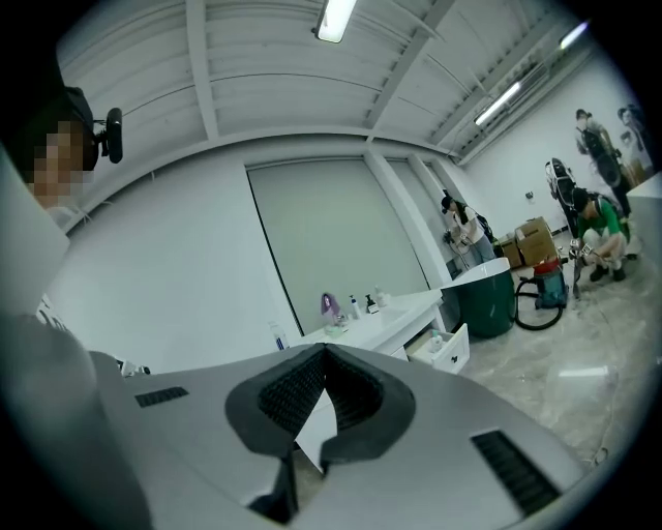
Please tell me the depth of point <418, 170> as seen from the camera. Measure in metres. Roughly is fine. Tell me briefly. In this image, the depth of point <418, 170> is roughly 2.1 metres.
Please tell me the depth of point <377, 292> as seen from the camera. Measure in metres. Roughly is fine. Tell me briefly. In this image, the depth of point <377, 292> is roughly 1.2 metres.
Please tell me the depth of point <444, 247> as seen from the camera. Measure in metres. Roughly is fine. Tell me briefly. In this image, the depth of point <444, 247> is roughly 2.0 metres.
Please tell me the depth of point <354, 321> as seen from the camera. Measure in metres. Roughly is fine. Tell me briefly. In this image, the depth of point <354, 321> is roughly 1.1 metres.
